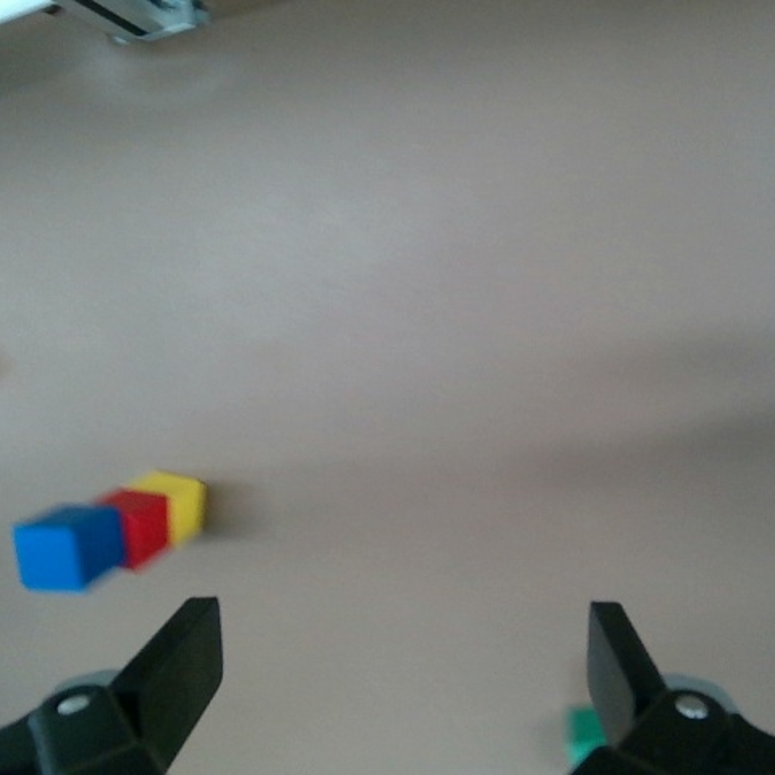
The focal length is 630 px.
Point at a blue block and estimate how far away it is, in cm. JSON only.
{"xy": [70, 544], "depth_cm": 42.6}
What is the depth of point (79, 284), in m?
0.568
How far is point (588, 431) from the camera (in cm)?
51.5
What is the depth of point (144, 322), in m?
0.564
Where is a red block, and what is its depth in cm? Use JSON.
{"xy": [142, 509], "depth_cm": 48.8}
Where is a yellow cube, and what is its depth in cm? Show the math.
Pixel: (184, 493)
Edges: (153, 471), (199, 530)
Apparent size = √((199 - 153)² + (530 - 471)²) = 75 px
True size ≈ 7.1 cm
Distance from the camera = focal length · true size / apparent size = 630 · 7.1 / 75 = 59.6 cm
